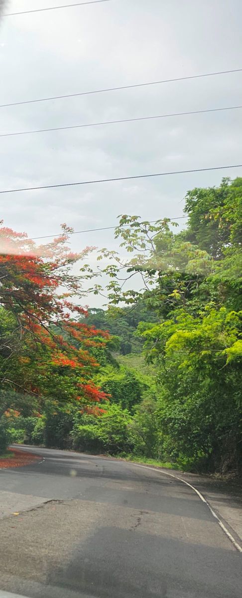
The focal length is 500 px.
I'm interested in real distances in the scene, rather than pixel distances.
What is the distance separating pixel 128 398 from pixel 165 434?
1881 centimetres

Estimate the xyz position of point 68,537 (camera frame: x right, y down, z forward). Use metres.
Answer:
(-0.70, 3.18, 6.66)

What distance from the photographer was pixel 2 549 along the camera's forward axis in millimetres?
5672

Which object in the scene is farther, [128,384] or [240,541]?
[128,384]

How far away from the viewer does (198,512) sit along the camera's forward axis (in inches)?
416

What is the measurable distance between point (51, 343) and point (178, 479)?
823 centimetres

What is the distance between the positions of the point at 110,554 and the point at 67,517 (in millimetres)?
2798

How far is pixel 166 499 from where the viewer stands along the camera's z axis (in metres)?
12.4

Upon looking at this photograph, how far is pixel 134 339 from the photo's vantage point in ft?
89.3

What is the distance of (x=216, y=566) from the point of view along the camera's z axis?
5.71 meters

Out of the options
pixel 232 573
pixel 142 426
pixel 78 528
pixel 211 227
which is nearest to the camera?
pixel 232 573

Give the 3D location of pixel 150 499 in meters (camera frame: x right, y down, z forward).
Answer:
(0.73, 4.90, 12.26)

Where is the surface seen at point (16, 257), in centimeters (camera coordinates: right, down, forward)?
(-333, -133, 1597)

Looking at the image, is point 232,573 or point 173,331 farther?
point 173,331

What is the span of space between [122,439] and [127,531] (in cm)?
3400

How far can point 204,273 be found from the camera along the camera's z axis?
13.3m

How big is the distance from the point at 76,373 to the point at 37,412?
62.4 feet

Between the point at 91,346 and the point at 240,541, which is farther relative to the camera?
the point at 91,346

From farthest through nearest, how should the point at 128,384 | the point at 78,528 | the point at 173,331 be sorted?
the point at 128,384
the point at 173,331
the point at 78,528

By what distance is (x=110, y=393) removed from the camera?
147 ft

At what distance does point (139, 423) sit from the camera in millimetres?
38375

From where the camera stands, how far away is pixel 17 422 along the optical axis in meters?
53.1

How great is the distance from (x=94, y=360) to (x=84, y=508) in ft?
29.0
